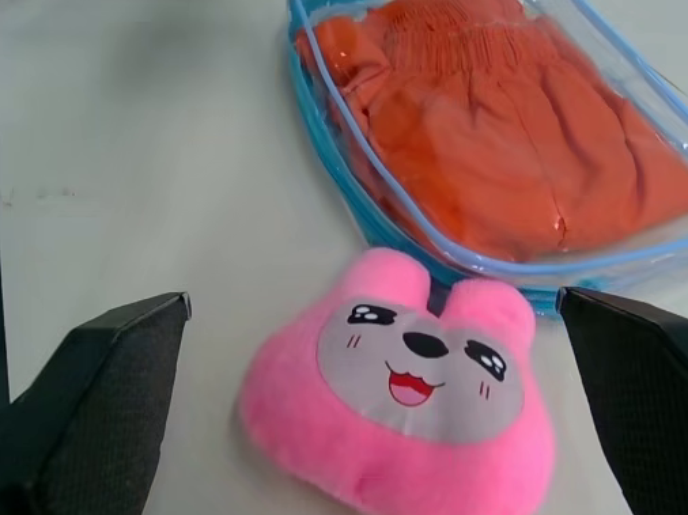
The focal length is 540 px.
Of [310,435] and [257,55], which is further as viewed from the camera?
[257,55]

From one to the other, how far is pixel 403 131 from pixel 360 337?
5.09 inches

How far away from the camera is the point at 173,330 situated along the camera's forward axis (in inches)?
3.72

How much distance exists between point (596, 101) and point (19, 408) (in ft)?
1.01

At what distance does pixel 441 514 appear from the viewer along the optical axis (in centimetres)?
14.4

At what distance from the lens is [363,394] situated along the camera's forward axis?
156 millimetres

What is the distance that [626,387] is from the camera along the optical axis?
7.9cm

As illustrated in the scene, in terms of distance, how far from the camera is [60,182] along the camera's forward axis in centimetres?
27.6

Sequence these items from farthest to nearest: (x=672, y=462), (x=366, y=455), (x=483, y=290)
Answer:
(x=483, y=290) → (x=366, y=455) → (x=672, y=462)

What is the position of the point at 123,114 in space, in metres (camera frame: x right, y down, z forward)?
(-0.125, -0.081, 0.305)

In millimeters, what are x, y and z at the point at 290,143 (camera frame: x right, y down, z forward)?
(-29, -62, 294)

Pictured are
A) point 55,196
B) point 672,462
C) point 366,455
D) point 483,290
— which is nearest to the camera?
point 672,462

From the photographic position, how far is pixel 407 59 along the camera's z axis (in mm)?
297

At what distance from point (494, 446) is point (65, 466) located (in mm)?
118

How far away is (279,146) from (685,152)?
22.6 centimetres

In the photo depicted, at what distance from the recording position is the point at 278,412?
162 mm

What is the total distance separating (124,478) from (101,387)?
0.01 meters

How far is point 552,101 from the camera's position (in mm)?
290

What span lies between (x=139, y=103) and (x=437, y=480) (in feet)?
0.87

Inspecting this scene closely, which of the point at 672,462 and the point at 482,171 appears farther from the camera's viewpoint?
the point at 482,171

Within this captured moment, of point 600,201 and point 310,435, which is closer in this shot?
point 310,435

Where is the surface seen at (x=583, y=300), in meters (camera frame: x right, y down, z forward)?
(0.043, 0.008, 0.095)

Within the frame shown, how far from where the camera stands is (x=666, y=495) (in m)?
0.07
